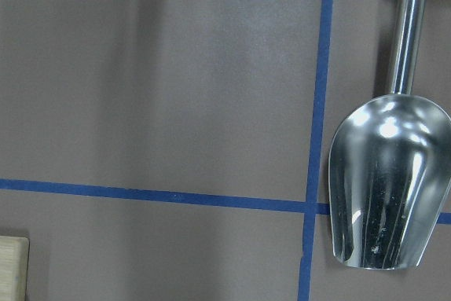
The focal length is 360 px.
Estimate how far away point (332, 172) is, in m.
0.30
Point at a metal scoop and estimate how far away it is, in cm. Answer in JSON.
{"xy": [395, 149], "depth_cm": 28.5}
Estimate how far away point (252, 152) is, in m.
0.33
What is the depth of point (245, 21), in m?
0.33
